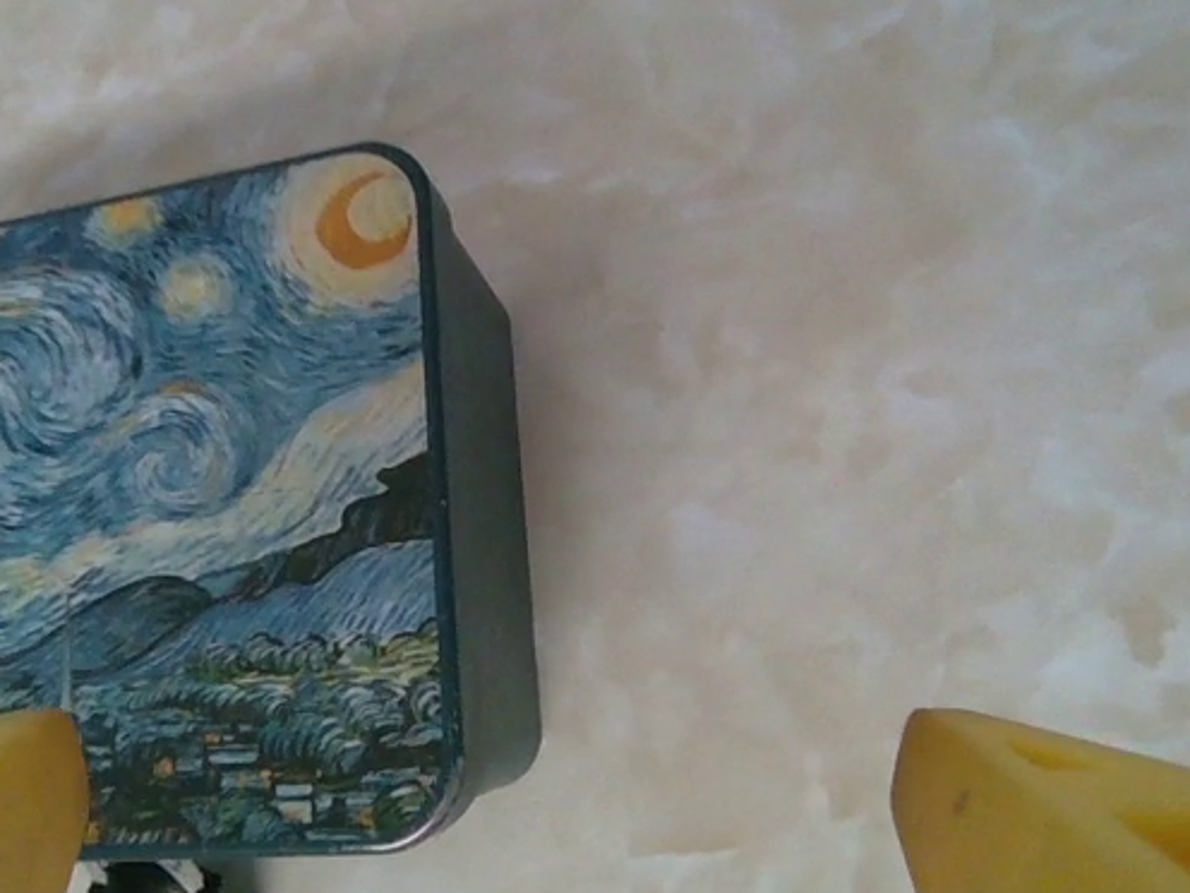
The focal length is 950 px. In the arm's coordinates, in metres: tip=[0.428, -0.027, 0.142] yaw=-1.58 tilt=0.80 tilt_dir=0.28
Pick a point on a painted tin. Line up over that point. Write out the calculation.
Painted tin: at (157, 464)
Where the gripper would land: (653, 727)
Offset right in the picture ≈ -0.081 m
Offset up in the picture ≈ 0.048 m
Picture right, in the arm's axes = (cos(yaw), sin(yaw)) = (cos(-1.58), sin(-1.58)) = (-0.009, -1.000)
Picture up, in the arm's axes = (-sin(yaw), cos(yaw)) = (1.000, -0.009)
Move = offset right × picture right + offset up × picture up = -0.081 × (-0.009, -1.000) + 0.048 × (1.000, -0.009) = (0.049, 0.081) m
Goal = tip + move = (0.428, -0.027) + (0.049, 0.081) = (0.477, 0.054) m
Length of the move = √(0.049² + 0.081²) = 0.095 m
Lined up to begin with (within 0.02 m)? 0.095 ≥ 0.02, so no
